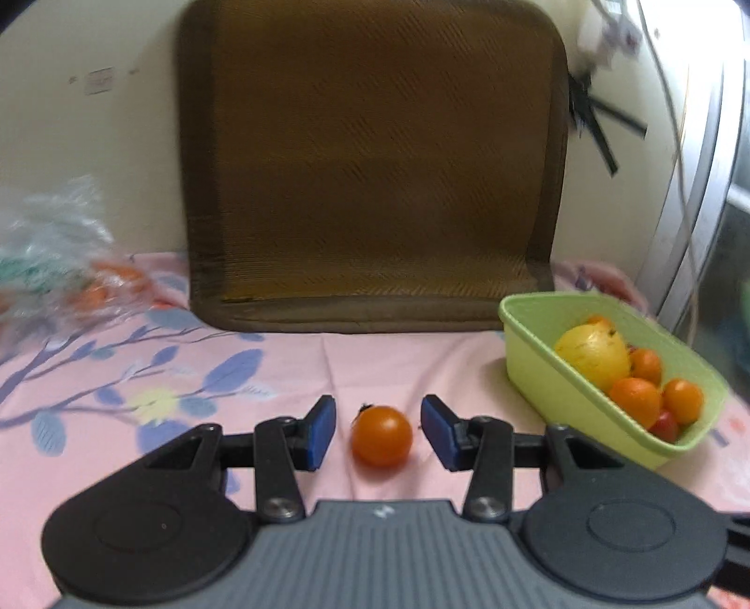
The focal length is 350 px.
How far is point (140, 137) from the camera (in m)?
0.23
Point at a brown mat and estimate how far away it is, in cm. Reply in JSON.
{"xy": [371, 164], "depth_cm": 28.3}
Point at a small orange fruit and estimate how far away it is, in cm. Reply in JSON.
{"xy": [382, 436], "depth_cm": 15.8}
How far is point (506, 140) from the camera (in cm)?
29.1
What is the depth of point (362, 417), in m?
0.17
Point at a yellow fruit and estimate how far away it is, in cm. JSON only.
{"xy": [592, 352], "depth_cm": 19.5}
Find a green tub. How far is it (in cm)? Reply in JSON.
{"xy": [539, 375], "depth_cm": 20.0}
